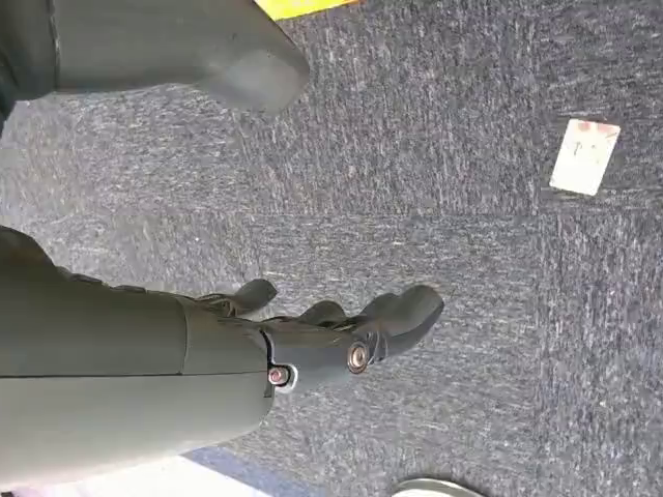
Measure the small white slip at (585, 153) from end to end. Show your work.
True size ≈ 8.9 cm
Endpoints: (573, 191), (595, 122)
Size in pixels = √((595 - 573)² + (191 - 122)²) = 72 px
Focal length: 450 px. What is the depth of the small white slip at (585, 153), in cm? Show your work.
Distance = focal length · true size / size in pixels = 450 · 8.9 / 72 = 55.6 cm
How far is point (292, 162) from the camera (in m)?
0.815
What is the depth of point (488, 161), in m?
0.631
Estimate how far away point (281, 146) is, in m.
0.817
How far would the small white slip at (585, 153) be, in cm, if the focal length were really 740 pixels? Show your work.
Distance = focal length · true size / size in pixels = 740 · 8.9 / 72 = 91.5 cm
